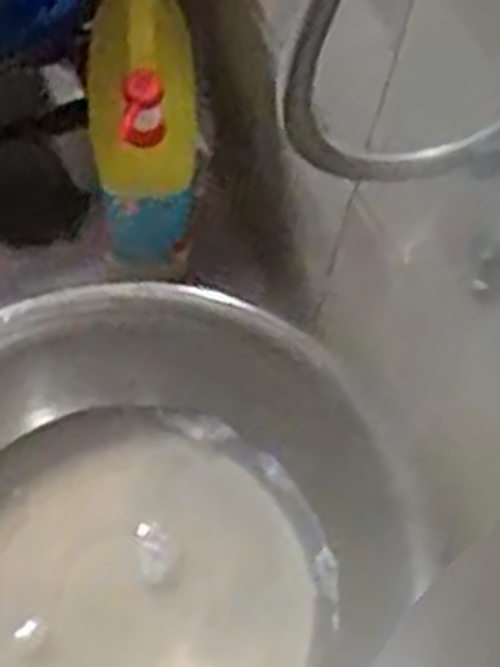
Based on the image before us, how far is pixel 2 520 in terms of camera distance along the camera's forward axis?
98.0 cm

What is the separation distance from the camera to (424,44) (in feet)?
2.144

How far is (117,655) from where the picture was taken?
3.108 feet

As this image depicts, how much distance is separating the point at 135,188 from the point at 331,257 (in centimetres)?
17.6

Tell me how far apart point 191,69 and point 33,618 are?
0.466 m

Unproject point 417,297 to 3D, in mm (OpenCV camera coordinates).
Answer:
(126, -27, 902)

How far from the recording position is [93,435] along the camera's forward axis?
3.294 ft

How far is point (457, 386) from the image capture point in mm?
928

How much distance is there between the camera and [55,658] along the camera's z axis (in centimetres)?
94.5

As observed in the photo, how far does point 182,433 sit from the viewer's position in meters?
1.007

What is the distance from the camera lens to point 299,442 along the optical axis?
3.236 feet

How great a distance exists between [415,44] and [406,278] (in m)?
0.263

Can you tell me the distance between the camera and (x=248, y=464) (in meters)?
1.000

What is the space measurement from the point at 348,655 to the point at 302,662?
0.038 meters

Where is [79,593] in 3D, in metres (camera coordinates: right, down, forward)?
(-0.144, 0.220, 0.967)

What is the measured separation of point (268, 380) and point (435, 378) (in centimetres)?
13.7

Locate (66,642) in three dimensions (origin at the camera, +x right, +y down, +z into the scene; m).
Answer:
(-0.153, 0.258, 0.952)
